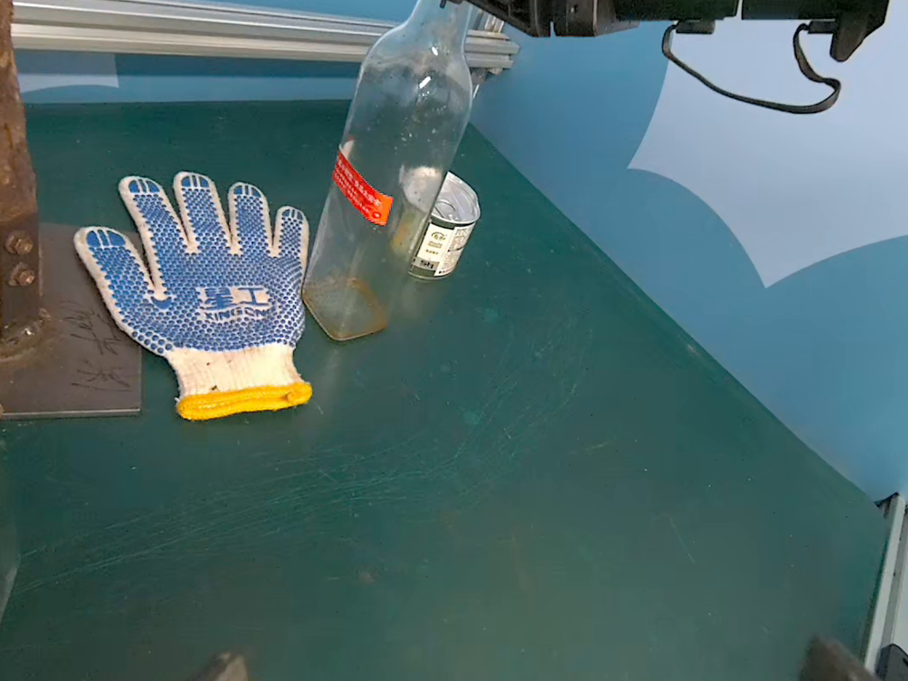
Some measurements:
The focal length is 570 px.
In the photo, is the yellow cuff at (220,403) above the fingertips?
yes
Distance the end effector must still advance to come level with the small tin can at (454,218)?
397 millimetres
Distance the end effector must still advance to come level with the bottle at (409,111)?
268 millimetres
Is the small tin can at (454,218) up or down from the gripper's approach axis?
down
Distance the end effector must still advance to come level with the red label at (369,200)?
277 millimetres
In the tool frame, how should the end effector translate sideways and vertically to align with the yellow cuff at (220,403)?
left 175 millimetres and down 98 millimetres
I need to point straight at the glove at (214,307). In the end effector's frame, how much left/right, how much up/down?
left 199 millimetres and down 69 millimetres
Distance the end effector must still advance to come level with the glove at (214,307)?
272 millimetres
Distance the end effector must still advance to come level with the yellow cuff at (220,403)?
214 millimetres
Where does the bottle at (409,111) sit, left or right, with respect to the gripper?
left
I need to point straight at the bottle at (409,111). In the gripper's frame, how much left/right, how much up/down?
left 64 millimetres and up 44 millimetres
